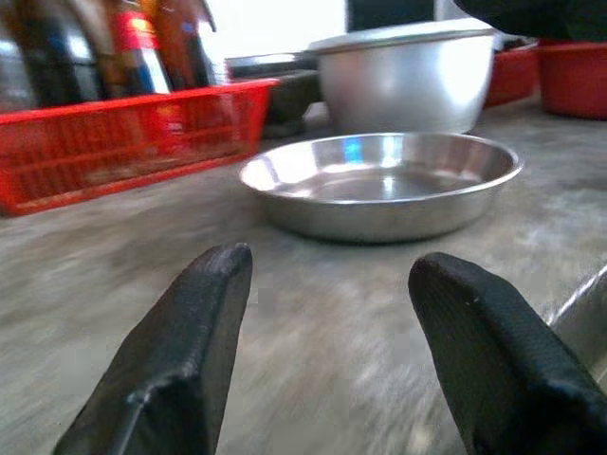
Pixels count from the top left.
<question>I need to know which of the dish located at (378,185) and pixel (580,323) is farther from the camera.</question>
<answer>The dish located at (378,185).</answer>
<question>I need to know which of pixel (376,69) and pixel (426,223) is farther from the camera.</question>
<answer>Pixel (376,69).</answer>
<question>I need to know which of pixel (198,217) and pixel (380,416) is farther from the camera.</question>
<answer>Pixel (198,217).</answer>
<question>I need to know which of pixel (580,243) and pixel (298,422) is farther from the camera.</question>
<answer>Pixel (580,243).</answer>
